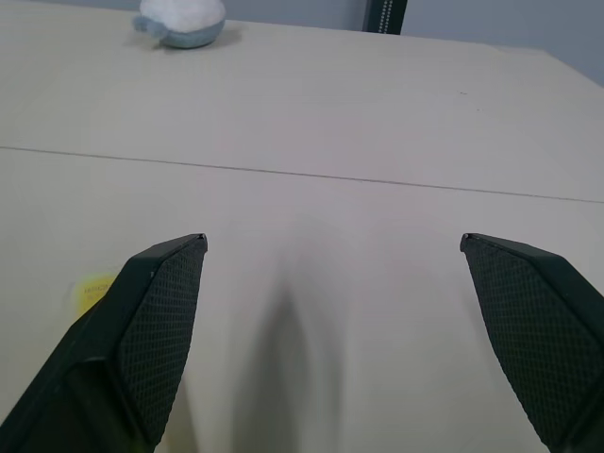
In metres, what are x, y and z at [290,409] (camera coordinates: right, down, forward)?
(-0.002, 0.063, 0.127)

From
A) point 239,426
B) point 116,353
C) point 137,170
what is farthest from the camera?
point 137,170

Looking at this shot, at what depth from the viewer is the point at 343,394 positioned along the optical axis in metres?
0.133

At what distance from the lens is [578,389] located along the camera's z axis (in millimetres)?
60

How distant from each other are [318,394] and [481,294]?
69mm

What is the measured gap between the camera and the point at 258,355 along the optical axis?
141 millimetres

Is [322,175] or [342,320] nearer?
[342,320]

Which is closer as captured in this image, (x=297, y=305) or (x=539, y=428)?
(x=539, y=428)

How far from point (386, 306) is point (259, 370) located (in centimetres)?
6.1

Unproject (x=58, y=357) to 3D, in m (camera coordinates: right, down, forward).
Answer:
(-0.037, 0.020, 0.057)

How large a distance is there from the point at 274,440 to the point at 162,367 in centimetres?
6.6

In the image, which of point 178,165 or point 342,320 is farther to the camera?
point 178,165

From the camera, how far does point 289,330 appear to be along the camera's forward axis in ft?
0.494

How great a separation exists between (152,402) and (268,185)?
176 millimetres

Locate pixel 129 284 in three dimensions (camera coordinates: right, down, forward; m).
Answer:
(-0.030, 0.011, 0.067)

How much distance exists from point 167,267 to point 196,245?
0.072 feet

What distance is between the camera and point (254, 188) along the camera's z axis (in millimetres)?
230

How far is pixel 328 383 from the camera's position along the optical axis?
135 mm

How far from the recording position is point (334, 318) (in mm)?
157

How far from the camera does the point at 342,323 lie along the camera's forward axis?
0.155 m

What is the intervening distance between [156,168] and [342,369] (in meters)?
0.172

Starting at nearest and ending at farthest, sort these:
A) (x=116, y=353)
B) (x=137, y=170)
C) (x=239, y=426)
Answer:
(x=116, y=353) < (x=239, y=426) < (x=137, y=170)

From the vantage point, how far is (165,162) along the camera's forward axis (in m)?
0.244
